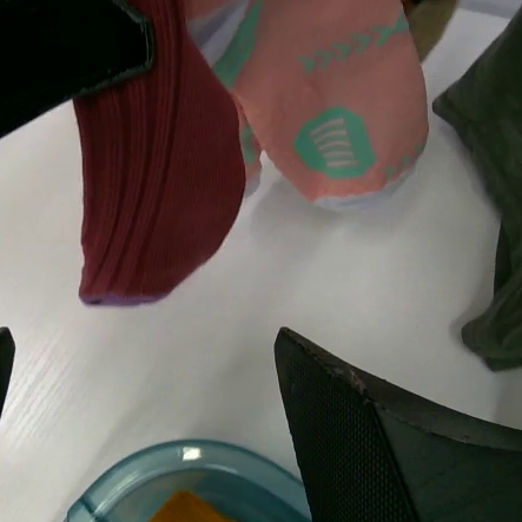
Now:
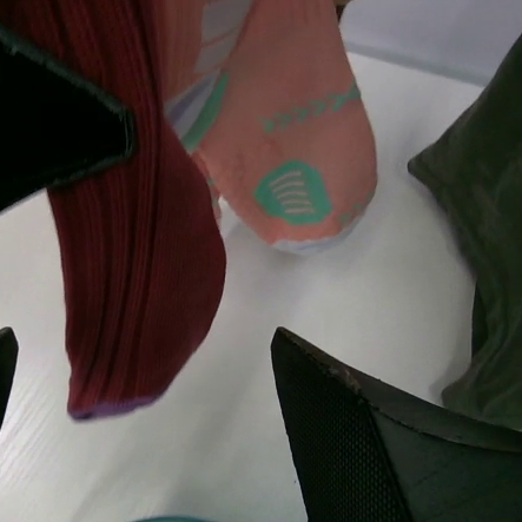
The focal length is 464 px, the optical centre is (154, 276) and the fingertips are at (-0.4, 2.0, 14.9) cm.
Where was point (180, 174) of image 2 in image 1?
[201, 93]
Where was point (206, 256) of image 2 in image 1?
[222, 178]
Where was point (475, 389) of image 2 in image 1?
[495, 323]
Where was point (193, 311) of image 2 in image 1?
[204, 227]
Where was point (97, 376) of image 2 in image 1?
[106, 270]
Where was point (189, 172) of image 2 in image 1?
[210, 92]
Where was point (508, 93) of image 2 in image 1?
out of view
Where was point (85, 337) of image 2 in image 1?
[98, 236]
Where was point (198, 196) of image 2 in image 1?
[218, 117]
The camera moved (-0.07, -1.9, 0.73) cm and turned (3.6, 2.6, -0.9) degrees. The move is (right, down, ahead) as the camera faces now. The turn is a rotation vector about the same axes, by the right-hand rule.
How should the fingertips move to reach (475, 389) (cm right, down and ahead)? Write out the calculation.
Match in image 1: (495, 323)
Lens distortion: small
Corrected for the turn = (495, 323) rotated by (-3.6, -2.6, 0.9) degrees = (465, 356)
Disparity in y = 356 - 389 = -33 px
Pixels from centre = 356 - 276 = 80 px
Depth = (focal length × move down - pixels from centre × move ahead) / disparity = (464 × (-1.9) - 80 × 0.73) / (-33) = (-881.6 - 58.4) / (-33) = -940 / (-33) = 28.5 cm
Right of the camera ≈ 20.1 cm
Down from the camera ≈ 7.1 cm
From the fingertips = (right, down, depth) - fingertips = (20.1, 7.1, 28.5) - (-0.4, 2.0, 14.9) = (20.5, 5.1, 13.6) cm
Between the fingers? no
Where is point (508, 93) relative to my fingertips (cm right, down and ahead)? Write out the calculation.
Match in image 1: out of view, so can't triangulate
Depth ≈ 25.5 cm
Right of the camera ≈ 19.8 cm
Down from the camera ≈ -10.2 cm
From the fingertips = (right, down, depth) - fingertips = (19.8, -10.2, 25.5) - (-0.4, 2.0, 14.9) = (20.2, -12.2, 10.6) cm
Between the fingers? no
